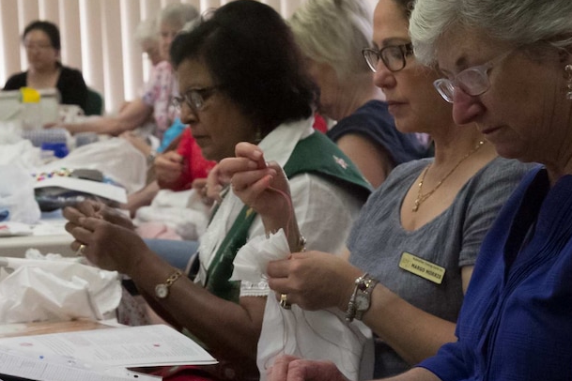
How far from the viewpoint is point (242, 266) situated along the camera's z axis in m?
1.74

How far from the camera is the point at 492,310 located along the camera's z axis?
133 centimetres

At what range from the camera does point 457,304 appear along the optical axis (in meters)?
1.65

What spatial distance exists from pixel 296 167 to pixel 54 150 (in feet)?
7.64

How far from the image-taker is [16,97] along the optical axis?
4804 millimetres

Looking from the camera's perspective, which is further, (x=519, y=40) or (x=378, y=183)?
(x=378, y=183)

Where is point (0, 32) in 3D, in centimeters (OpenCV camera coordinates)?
(-231, -128, 758)

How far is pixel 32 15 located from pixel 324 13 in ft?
17.4

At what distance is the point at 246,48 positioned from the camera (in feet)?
7.31

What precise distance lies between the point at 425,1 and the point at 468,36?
0.10 m

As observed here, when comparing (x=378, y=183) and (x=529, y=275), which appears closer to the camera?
(x=529, y=275)

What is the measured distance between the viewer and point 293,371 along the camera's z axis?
139 cm

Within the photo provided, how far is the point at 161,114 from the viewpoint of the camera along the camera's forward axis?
5661 millimetres

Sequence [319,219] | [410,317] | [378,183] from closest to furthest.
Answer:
[410,317] → [319,219] → [378,183]

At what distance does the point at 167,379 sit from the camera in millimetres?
1653

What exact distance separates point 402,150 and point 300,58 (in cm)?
60

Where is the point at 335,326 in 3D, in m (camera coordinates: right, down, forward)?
(0.09, 0.25, 1.77)

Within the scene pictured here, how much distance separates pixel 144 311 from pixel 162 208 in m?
1.59

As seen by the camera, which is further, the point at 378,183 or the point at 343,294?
the point at 378,183

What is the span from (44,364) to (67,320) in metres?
0.41

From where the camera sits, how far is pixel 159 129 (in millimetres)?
5781

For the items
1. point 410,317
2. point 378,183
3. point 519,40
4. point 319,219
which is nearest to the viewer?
point 519,40

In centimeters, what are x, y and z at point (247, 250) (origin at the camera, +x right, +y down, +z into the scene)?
(-7, 11, 173)
